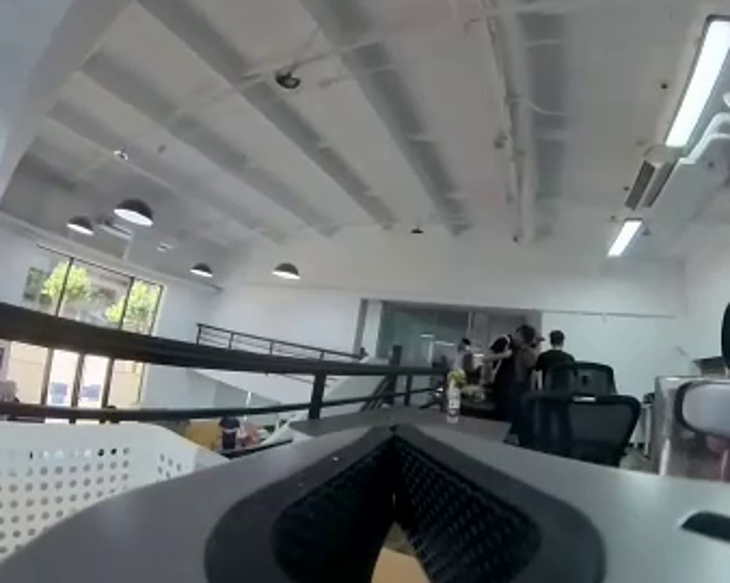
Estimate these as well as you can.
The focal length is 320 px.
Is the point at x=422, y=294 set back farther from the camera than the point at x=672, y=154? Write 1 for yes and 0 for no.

1

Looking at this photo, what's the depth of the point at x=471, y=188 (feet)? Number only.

14.6

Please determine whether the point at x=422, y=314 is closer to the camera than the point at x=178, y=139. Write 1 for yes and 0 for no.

0

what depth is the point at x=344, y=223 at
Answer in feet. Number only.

21.7

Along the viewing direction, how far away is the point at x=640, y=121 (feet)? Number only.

7.3

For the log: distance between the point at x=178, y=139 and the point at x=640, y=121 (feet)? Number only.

17.9

